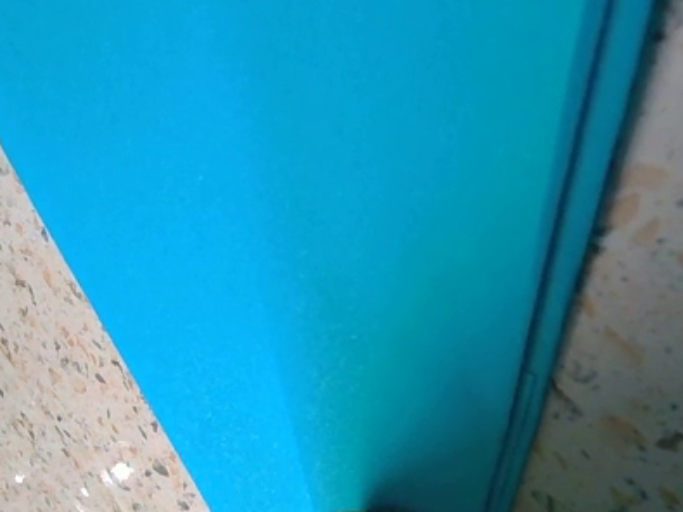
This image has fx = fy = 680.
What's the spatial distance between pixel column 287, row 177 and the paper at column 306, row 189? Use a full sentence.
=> The distance separating pixel column 287, row 177 and the paper at column 306, row 189 is roughly 0.003 metres.
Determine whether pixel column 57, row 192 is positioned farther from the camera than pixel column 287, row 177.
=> Yes
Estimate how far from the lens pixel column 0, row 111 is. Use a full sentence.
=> Pixel column 0, row 111 lies at roughly 0.121 metres from the camera.
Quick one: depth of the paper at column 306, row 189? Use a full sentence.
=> The image puts the paper at column 306, row 189 at a depth of 0.077 metres.
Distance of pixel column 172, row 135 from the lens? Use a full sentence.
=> The camera is separated from pixel column 172, row 135 by 0.090 metres.
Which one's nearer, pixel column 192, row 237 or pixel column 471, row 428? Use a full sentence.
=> Of pixel column 192, row 237 and pixel column 471, row 428, the camera is closer to pixel column 471, row 428.
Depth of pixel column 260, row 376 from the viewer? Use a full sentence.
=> Pixel column 260, row 376 has a depth from the camera of 0.094 metres.
